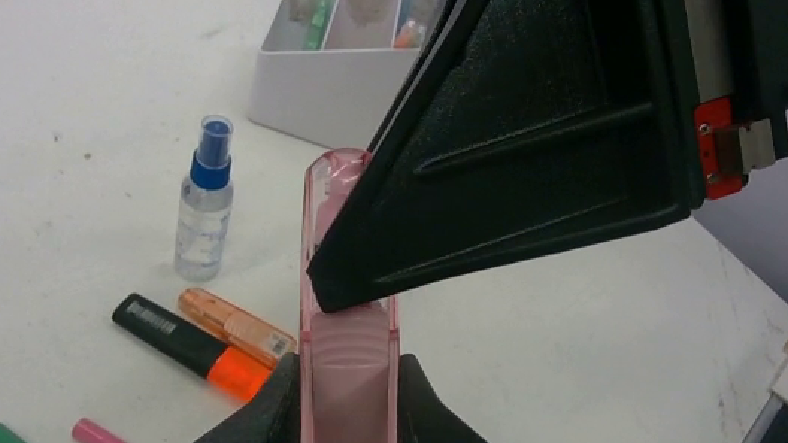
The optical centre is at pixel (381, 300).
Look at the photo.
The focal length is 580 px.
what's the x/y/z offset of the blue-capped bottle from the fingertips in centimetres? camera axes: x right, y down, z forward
-9.6, -8.6, 19.4

